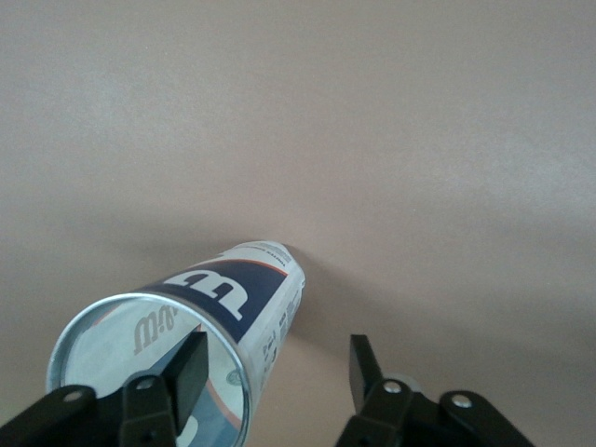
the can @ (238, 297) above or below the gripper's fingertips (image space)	Above
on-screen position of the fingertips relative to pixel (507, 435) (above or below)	Above
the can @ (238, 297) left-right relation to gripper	Left
